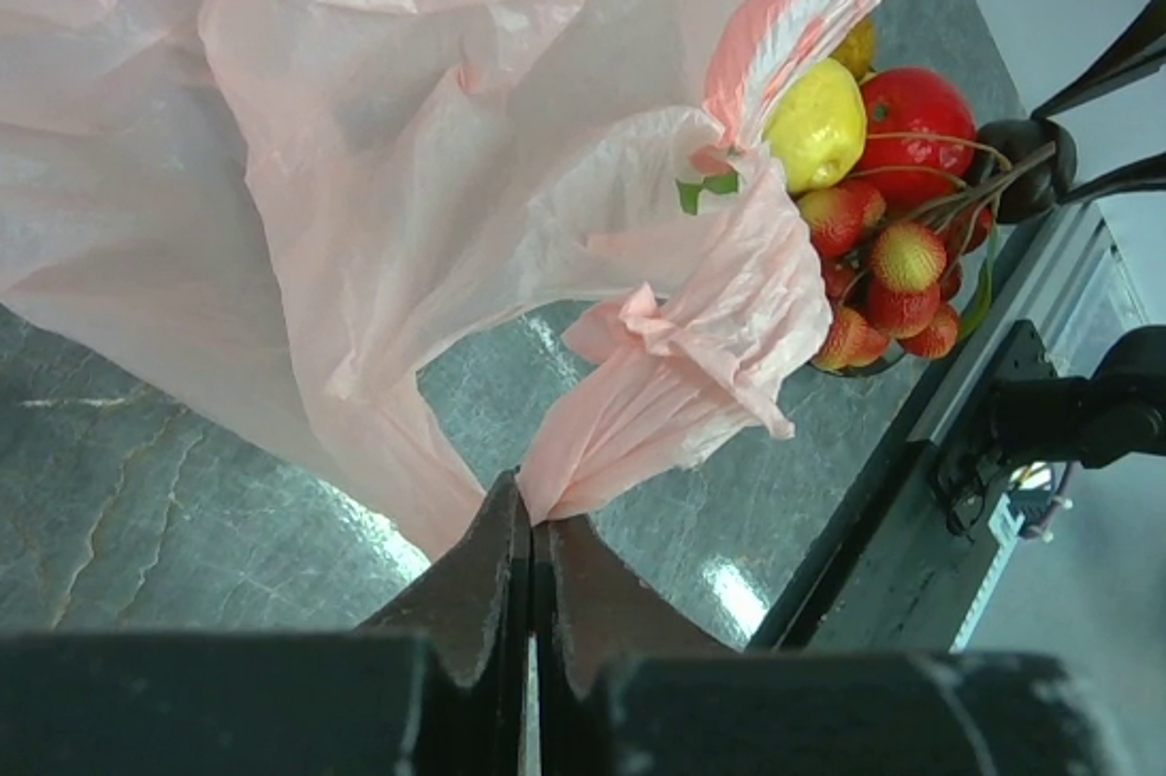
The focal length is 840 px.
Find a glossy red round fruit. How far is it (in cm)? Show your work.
Location: (907, 101)
Endpoints: (911, 207), (922, 68)
Span in pixels = √((922 - 911)² + (207 - 68)²) = 139 px
Real span ≈ 7.9 cm
Distance from the camera = focal length · real span / span in pixels = 840 · 7.9 / 139 = 47.7 cm
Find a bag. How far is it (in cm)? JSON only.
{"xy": [267, 133], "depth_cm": 23.6}
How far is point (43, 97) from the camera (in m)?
0.268
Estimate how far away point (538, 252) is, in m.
0.177
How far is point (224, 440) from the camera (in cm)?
33.0
